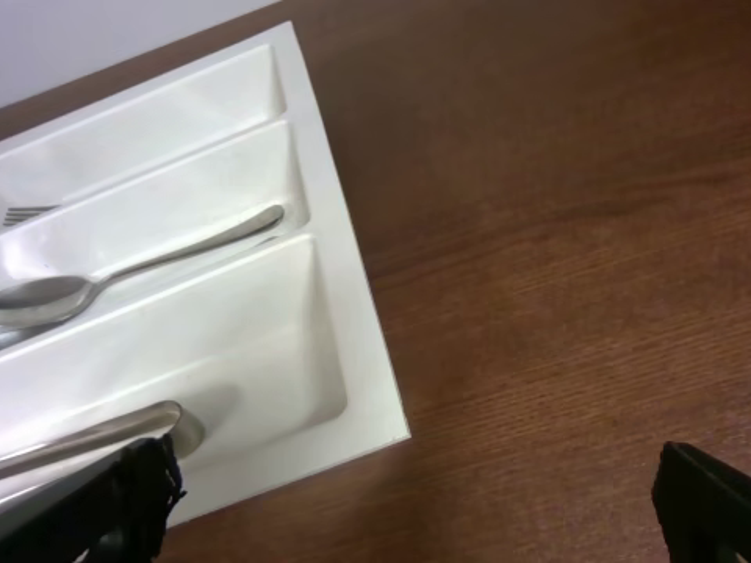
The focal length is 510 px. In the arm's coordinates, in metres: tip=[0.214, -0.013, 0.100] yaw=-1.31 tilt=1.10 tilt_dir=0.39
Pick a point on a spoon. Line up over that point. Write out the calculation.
Spoon: pixel (43, 302)
Where the gripper would land: (486, 561)
Error right in the picture ≈ -0.257 m
Error up in the picture ≈ 0.144 m
Picture right, in the arm's axes = (cos(yaw), sin(yaw)) = (cos(-1.31), sin(-1.31)) = (0.258, -0.966)
Picture up, in the arm's axes = (-sin(yaw), cos(yaw)) = (0.966, 0.258)
Move = error right × picture right + error up × picture up = -0.257 × (0.258, -0.966) + 0.144 × (0.966, 0.258) = (0.073, 0.285) m
New position = tip + move = (0.214, -0.013) + (0.073, 0.285) = (0.287, 0.272) m
Distance to move = √(0.073² + 0.285²) = 0.294 m
Already lined up (within 0.02 m)? 0.294 ≥ 0.02, so no
